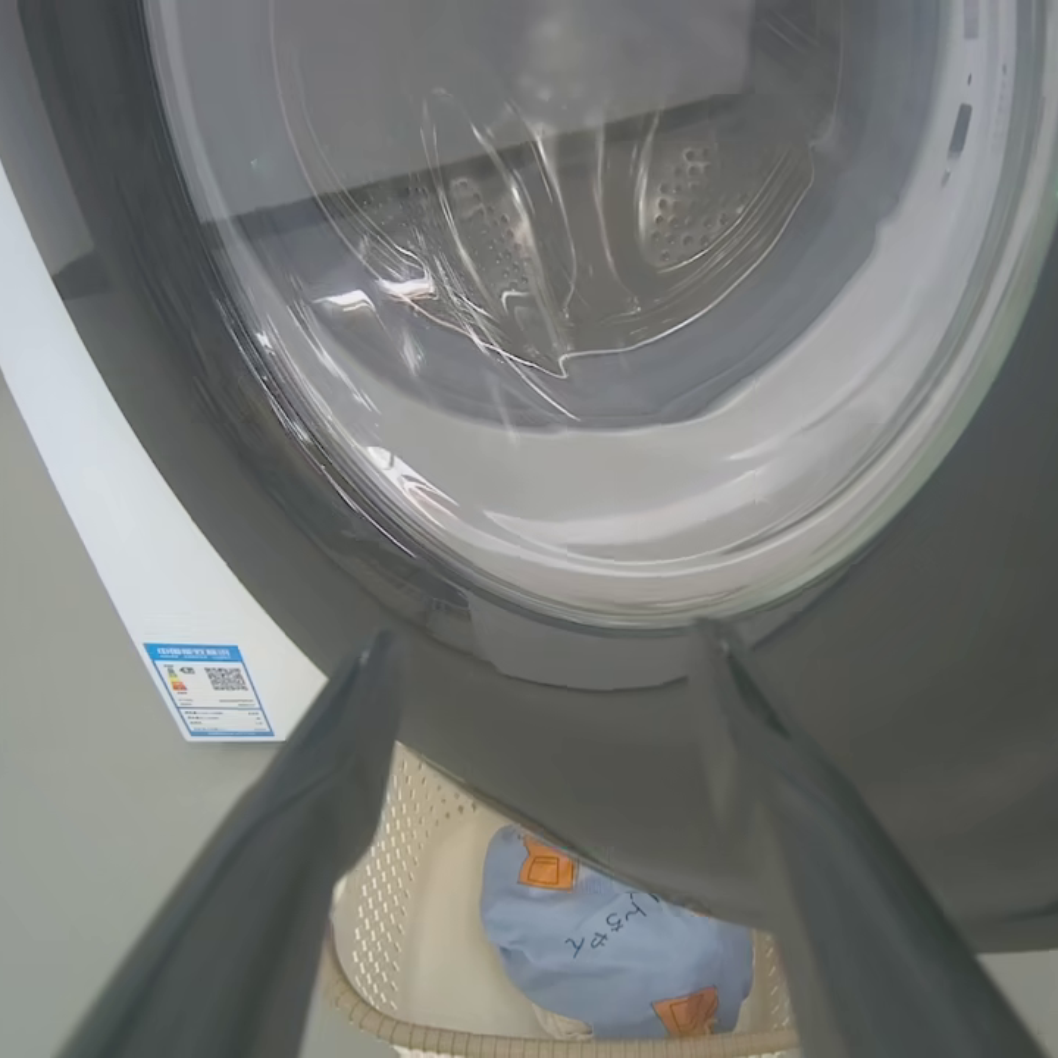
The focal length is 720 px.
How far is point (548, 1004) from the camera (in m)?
0.40
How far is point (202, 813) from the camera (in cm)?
54.7
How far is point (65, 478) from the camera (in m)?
0.41
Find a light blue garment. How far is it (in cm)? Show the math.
Location: (609, 952)
Edge pixels: (482, 900), (738, 1012)
Apparent size = √((738 − 482)² + (1012 − 900)²) = 279 px
Physical size ≈ 15.5 cm
Depth = focal length × physical size / apparent size = 720 × 15.5 / 279 = 40.0 cm
